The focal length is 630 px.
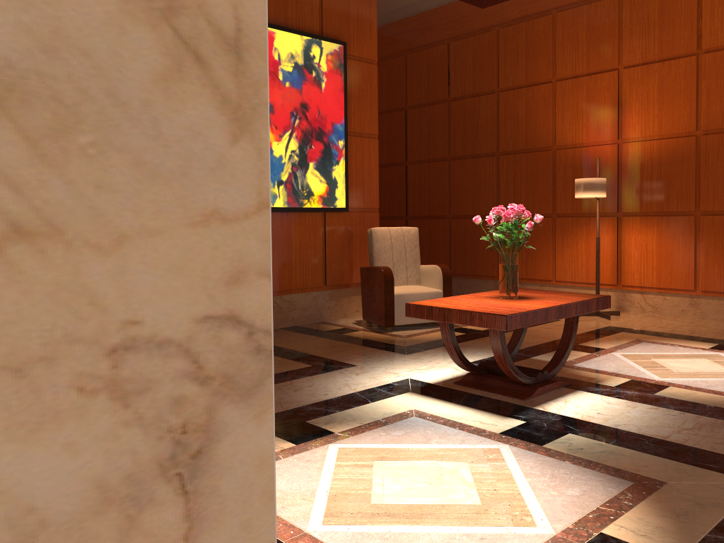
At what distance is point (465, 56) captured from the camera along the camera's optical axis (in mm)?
8354

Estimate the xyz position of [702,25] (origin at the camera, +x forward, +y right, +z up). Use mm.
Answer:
(6207, 3373, 2186)

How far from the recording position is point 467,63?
8.33m

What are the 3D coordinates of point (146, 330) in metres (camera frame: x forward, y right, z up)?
(0.25, -0.09, -0.03)

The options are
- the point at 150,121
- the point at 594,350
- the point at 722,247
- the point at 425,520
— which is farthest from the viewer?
the point at 722,247

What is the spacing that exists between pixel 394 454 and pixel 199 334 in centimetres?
267

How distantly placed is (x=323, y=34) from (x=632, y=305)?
439cm

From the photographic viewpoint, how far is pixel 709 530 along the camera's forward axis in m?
2.07

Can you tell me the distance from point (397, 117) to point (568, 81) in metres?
2.76

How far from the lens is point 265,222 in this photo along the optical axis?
0.94ft

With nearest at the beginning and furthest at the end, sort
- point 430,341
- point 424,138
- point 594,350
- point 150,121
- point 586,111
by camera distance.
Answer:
point 150,121, point 594,350, point 430,341, point 586,111, point 424,138

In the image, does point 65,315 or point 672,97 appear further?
point 672,97

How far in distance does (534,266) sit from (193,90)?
7763 millimetres

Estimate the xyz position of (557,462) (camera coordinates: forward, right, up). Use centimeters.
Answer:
(266, 83, -92)

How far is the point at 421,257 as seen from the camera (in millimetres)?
9059

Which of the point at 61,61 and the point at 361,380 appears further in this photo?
the point at 361,380

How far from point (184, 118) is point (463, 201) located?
8.36m

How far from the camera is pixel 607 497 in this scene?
232 centimetres

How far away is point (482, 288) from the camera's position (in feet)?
27.4

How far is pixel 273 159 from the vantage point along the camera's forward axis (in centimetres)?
586

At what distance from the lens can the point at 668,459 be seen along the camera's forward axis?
2.68 m

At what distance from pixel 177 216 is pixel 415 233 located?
20.4 ft

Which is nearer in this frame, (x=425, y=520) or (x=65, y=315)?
(x=65, y=315)
